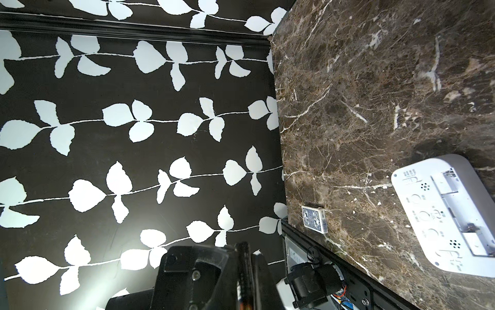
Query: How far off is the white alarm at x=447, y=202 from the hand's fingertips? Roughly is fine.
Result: 29 cm.
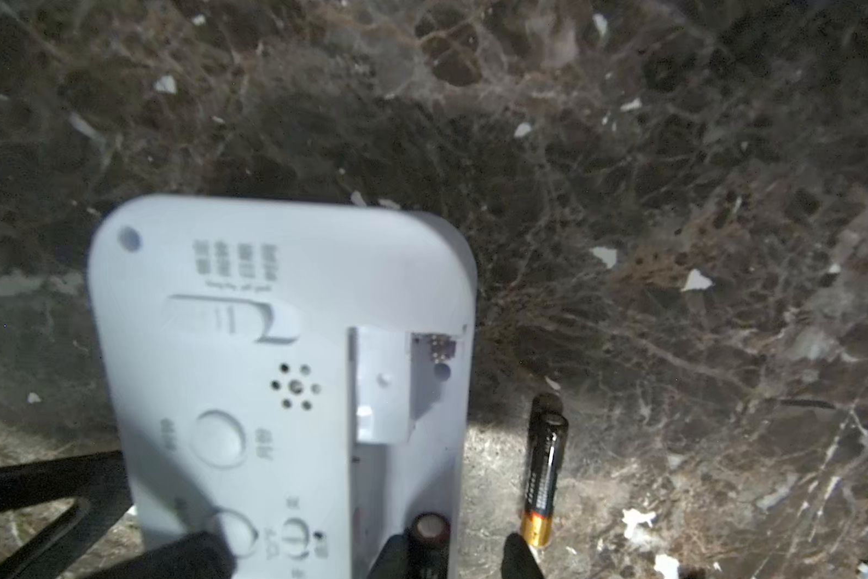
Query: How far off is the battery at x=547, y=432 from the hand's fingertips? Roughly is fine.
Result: 4 cm.
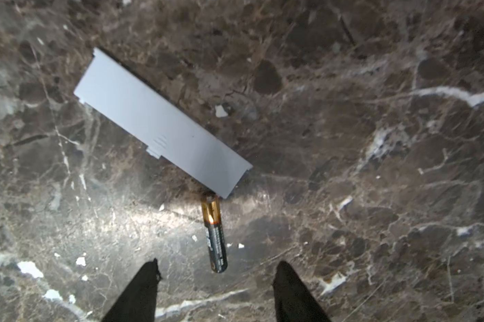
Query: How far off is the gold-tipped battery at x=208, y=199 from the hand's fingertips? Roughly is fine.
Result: 4 cm.
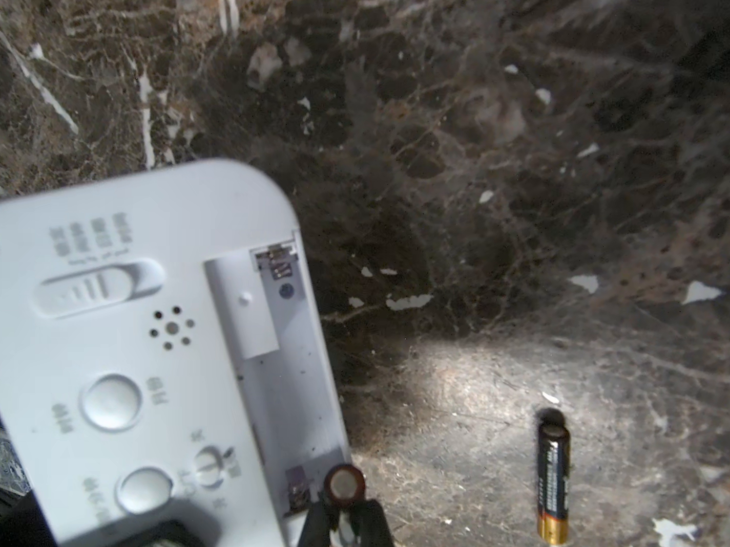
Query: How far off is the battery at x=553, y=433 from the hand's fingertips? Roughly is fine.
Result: 8 cm.
